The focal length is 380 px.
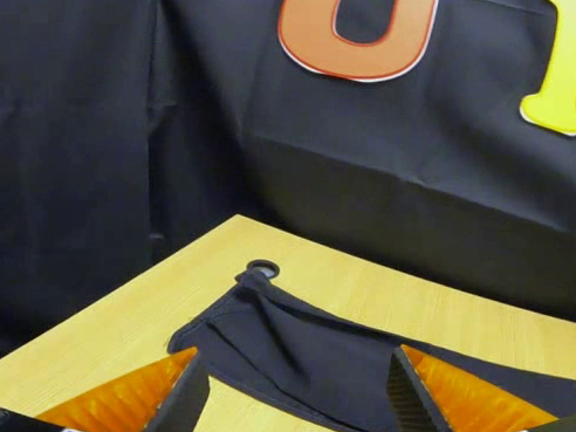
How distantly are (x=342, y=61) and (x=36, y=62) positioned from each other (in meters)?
0.600

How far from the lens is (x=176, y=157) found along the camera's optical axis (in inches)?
32.01

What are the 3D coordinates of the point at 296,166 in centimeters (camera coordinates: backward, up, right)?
(-66.4, 10.0, 1.5)

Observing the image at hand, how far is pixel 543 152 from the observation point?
18.81 inches

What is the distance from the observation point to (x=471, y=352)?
44.9 cm

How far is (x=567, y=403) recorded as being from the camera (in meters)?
0.326

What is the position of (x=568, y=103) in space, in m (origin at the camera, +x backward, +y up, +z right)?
(-0.434, 0.196, 0.429)

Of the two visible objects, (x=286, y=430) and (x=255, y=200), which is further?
(x=255, y=200)

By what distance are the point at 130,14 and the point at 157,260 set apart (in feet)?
2.165

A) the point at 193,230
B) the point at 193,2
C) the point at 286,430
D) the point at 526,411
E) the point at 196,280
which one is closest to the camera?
the point at 526,411

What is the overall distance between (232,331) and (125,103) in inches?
23.33

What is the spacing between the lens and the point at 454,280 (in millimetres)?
615

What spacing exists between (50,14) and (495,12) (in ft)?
2.680

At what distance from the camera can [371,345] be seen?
438 mm

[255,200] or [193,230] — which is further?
[193,230]

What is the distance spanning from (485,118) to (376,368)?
0.437m

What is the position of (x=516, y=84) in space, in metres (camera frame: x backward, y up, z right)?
(-0.466, 0.229, 0.349)

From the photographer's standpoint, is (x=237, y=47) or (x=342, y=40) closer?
(x=342, y=40)

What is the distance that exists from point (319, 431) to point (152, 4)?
892 mm

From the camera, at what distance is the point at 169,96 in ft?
2.467

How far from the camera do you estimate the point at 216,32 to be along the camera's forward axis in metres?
0.642

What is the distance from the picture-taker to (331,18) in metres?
0.558

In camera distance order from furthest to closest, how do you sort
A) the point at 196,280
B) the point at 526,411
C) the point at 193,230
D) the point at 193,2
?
the point at 193,230, the point at 193,2, the point at 196,280, the point at 526,411
